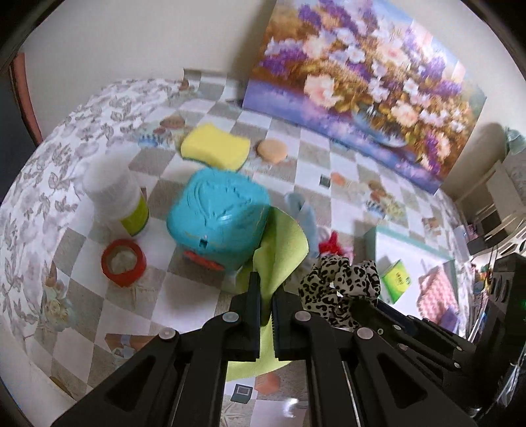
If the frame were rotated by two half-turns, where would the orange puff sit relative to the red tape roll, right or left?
Right
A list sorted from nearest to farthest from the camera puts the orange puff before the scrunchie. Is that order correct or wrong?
Wrong
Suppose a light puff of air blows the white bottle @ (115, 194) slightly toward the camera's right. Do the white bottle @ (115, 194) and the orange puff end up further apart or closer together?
Closer together
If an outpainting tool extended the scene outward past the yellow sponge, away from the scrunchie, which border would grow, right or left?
Left
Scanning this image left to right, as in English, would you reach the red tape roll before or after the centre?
Before
